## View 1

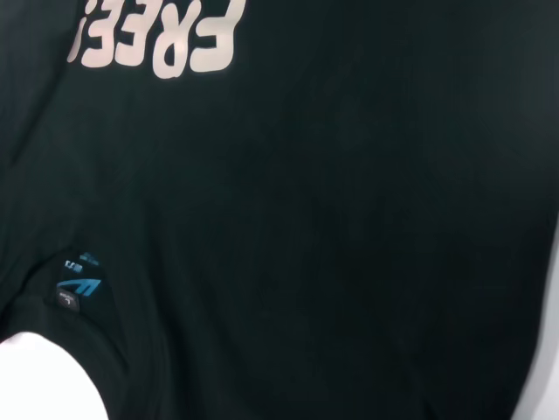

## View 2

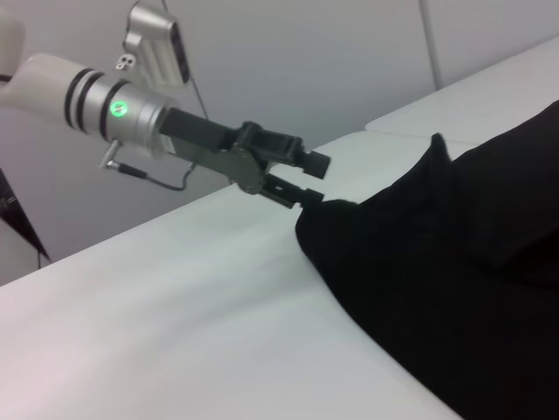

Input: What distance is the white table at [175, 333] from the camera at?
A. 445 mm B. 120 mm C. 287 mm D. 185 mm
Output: A. 445 mm
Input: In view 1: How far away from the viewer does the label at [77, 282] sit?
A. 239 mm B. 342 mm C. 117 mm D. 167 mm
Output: B. 342 mm
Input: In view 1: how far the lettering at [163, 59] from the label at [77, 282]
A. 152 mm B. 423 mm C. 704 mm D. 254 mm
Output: A. 152 mm
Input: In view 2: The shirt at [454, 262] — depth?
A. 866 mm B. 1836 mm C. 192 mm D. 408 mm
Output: D. 408 mm
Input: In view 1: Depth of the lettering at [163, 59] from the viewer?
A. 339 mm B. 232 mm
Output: A. 339 mm
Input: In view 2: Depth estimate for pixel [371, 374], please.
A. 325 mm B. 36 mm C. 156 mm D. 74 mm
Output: A. 325 mm
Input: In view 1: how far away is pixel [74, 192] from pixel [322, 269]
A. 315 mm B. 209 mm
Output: B. 209 mm
